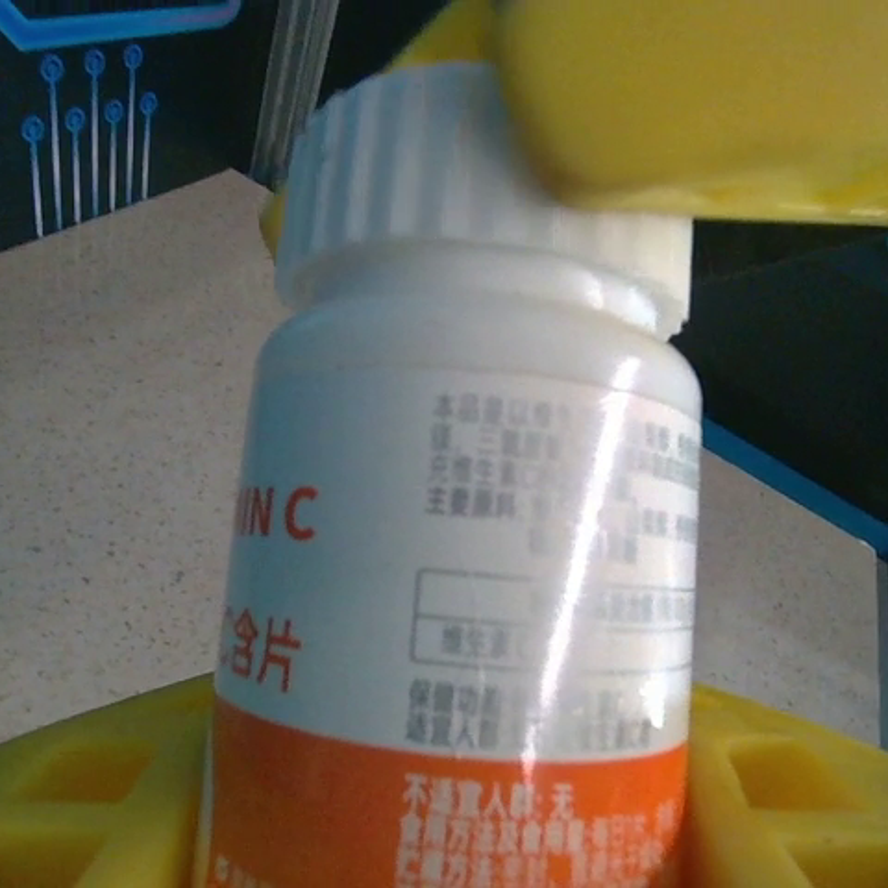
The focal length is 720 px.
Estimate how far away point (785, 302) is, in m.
0.607
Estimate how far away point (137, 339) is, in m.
0.512
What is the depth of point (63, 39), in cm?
48.3
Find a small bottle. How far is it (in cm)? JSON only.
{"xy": [456, 639], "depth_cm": 5.1}
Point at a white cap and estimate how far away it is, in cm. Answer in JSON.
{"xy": [407, 158], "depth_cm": 5.7}
